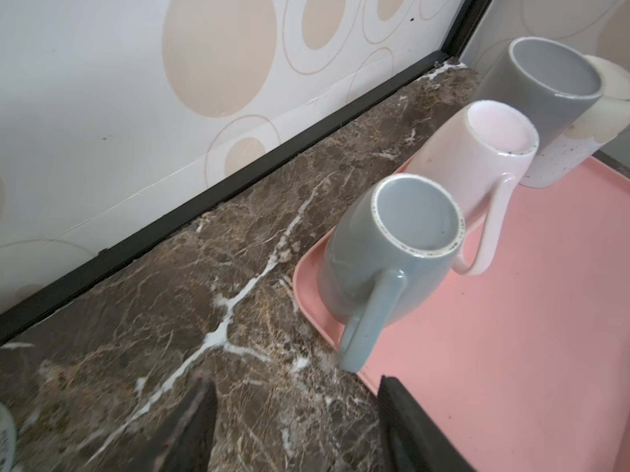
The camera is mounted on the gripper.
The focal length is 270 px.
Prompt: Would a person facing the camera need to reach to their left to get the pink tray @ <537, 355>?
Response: yes

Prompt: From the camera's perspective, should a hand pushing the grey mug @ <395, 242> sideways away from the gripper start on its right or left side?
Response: left

